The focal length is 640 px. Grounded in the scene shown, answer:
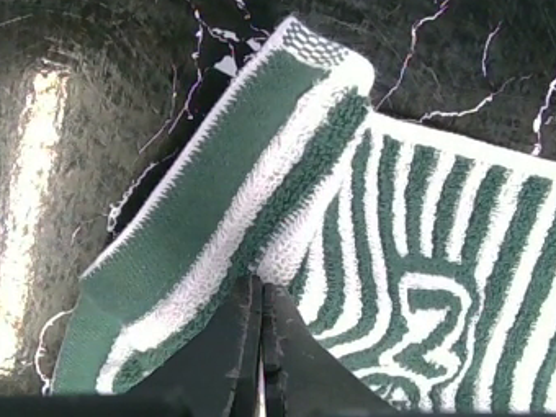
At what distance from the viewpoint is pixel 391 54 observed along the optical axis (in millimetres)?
204

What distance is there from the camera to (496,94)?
21.4 centimetres

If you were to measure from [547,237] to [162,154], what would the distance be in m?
0.14

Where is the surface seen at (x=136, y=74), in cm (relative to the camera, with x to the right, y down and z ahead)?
(-4.3, -4.1, 19.4)

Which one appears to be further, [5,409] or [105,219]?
[105,219]

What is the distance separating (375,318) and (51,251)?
11.0 cm

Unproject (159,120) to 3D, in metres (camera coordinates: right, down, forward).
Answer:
(-0.037, -0.027, 0.199)

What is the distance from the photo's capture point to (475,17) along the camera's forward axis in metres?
0.20

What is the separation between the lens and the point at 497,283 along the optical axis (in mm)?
230

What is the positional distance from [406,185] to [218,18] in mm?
81

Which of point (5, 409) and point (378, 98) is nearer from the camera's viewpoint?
point (5, 409)

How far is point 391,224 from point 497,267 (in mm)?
46

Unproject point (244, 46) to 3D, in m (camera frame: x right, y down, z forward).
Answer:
(-0.010, -0.050, 0.196)

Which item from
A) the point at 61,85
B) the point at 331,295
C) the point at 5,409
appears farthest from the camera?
the point at 331,295

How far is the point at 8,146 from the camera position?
193 millimetres

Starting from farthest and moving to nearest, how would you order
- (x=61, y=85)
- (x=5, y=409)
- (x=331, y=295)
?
(x=331, y=295) → (x=61, y=85) → (x=5, y=409)

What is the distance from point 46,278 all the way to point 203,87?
0.08 metres

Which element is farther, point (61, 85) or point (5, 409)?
point (61, 85)

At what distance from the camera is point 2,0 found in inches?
7.16

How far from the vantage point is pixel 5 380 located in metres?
0.21

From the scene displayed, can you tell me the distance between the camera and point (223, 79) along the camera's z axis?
198mm

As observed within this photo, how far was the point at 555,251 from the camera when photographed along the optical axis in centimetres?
23.1

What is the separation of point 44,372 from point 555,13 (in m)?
0.21
